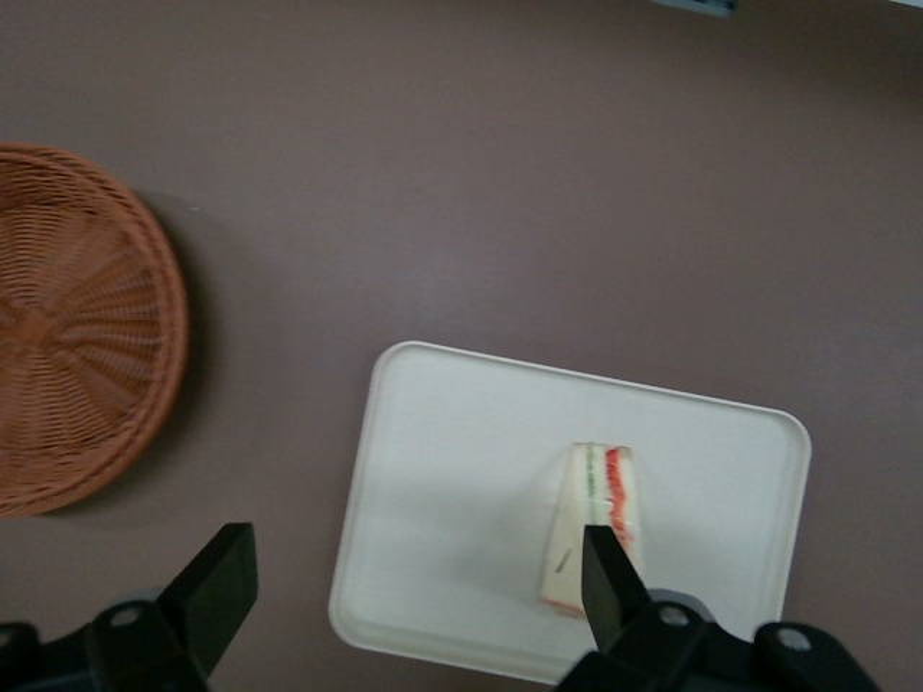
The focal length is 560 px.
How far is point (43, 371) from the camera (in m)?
0.472
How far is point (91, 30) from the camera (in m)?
0.494
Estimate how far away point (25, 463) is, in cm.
46.8
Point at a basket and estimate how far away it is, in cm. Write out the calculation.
Pixel: (94, 327)
Opposite edges: (93, 165), (93, 490)
Span in pixels = 490 - 165 = 325 px
Real span ≈ 25.4 cm
Depth = focal length * real span / span in pixels = 560 * 25.4 / 325 = 43.8 cm
